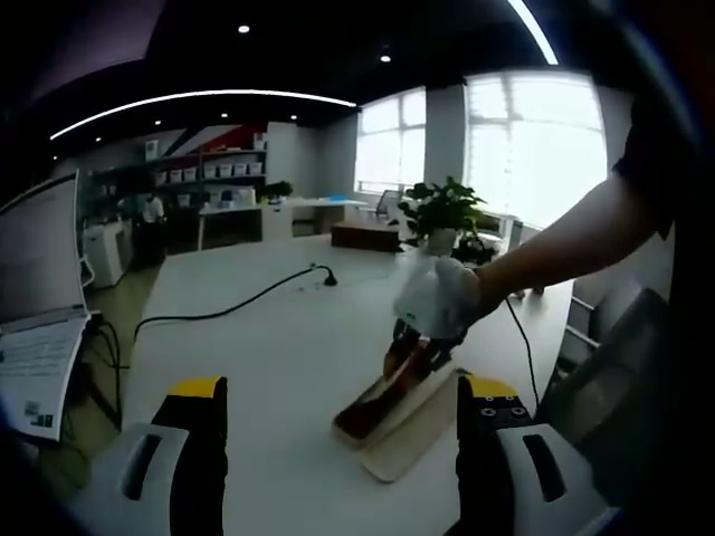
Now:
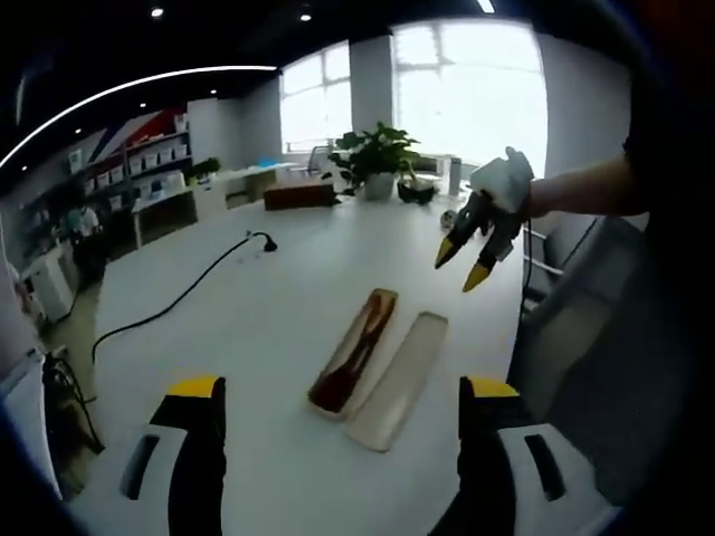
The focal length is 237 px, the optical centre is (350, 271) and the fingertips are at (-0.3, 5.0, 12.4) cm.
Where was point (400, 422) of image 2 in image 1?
[413, 461]
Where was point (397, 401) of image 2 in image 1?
[415, 442]
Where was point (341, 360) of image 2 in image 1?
[374, 395]
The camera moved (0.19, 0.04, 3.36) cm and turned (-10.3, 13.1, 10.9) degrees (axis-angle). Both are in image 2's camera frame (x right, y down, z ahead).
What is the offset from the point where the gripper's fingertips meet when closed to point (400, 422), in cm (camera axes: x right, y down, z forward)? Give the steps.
Same point in image 1: (413, 461)
Lens distortion: too large to triangulate
Estimated depth ≈ 22.3 cm
Right of the camera ≈ 5.7 cm
Down from the camera ≈ 17.0 cm
From the fingertips = (right, down, depth) − fingertips = (5.7, 17.0, 22.3) − (-0.3, 5.0, 12.4) = (6.0, 12.0, 9.9) cm
Would closing now pinch that exact spot? no
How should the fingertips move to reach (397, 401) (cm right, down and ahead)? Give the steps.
Same point in image 1: (415, 442)
Lens distortion: too large to triangulate
Estimated depth ≈ 24.9 cm
Right of the camera ≈ 5.6 cm
Down from the camera ≈ 15.5 cm
From the fingertips = (right, down, depth) − fingertips = (5.6, 15.5, 24.9) − (-0.3, 5.0, 12.4) = (5.9, 10.5, 12.5) cm
Would closing now pinch that exact spot? no
